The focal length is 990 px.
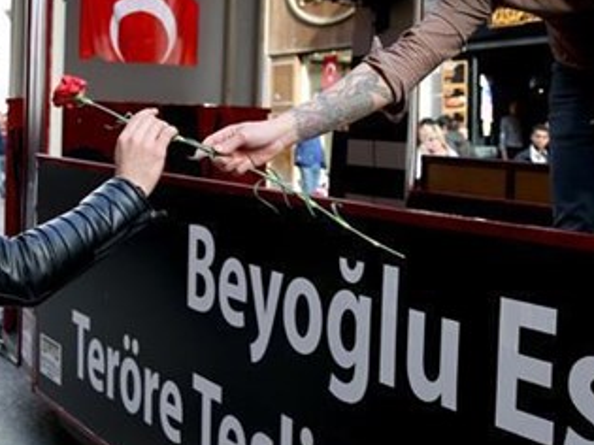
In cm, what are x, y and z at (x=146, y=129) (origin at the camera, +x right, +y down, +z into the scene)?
(-32, -20, 206)

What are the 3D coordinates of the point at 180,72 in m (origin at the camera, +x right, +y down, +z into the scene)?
(-0.98, -1.26, 8.24)

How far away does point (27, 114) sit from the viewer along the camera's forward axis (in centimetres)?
633

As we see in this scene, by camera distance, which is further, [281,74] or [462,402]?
[281,74]

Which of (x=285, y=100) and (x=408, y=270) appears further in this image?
(x=285, y=100)

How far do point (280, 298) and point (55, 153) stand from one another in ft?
10.5

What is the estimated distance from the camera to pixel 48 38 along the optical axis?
5.53 metres

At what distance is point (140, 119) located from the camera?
6.85 ft

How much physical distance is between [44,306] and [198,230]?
1791 millimetres

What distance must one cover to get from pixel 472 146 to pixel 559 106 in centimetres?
1044

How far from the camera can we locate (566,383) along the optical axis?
6.07 feet

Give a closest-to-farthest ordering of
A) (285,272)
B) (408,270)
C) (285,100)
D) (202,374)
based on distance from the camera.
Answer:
(408,270) < (285,272) < (202,374) < (285,100)

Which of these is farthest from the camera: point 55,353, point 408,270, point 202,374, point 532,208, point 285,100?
point 285,100

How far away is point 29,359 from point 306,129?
3254mm

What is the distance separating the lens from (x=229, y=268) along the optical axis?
3.06 metres

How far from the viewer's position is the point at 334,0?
23.0ft

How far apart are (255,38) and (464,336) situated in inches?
262

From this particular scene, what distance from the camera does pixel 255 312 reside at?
2.91 metres

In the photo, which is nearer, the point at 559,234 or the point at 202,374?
the point at 559,234

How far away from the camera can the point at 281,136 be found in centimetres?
246

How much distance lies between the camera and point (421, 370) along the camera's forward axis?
222cm

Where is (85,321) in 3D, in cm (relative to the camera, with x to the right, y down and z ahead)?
(-90, 42, 424)

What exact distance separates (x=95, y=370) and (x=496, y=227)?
100 inches
